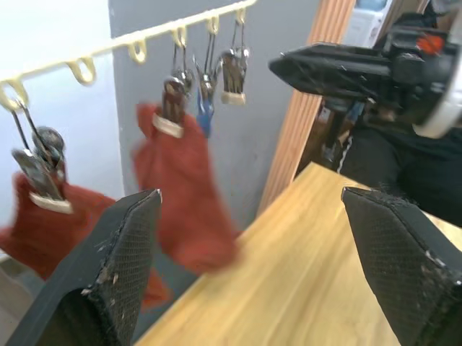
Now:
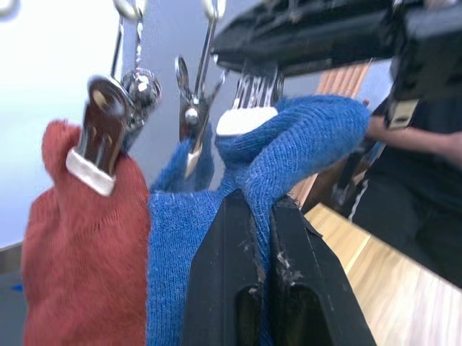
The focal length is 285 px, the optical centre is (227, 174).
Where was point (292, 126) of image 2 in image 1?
moved
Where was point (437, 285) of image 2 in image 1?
hidden
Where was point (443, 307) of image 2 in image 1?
hidden
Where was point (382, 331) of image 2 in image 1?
hidden
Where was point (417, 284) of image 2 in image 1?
hidden
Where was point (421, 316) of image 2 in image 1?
hidden
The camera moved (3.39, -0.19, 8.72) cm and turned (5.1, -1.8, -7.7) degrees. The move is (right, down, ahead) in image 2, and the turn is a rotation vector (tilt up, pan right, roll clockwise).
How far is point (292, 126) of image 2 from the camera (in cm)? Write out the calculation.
Same point in image 1: it moved, so can't triangulate
Estimated depth ≈ 9.0 cm
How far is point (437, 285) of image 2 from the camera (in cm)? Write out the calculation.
Same point in image 1: hidden, so can't triangulate
Estimated depth ≈ 38.3 cm
